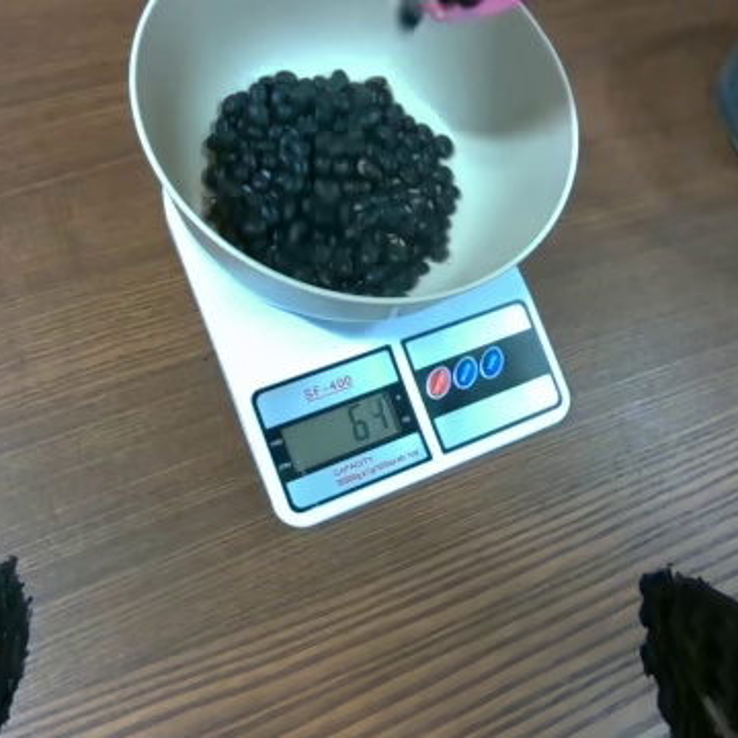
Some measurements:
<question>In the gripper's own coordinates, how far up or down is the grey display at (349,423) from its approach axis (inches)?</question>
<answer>down 3.1</answer>
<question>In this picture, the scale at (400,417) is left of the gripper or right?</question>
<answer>right</answer>
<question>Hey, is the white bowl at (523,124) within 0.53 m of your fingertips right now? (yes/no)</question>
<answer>Yes.</answer>
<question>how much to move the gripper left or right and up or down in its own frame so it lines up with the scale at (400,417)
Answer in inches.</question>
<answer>right 0.9, down 3.1</answer>
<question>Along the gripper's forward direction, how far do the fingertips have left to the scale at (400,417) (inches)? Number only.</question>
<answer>7.4</answer>
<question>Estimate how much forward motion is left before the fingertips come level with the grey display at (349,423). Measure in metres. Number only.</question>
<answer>0.182</answer>
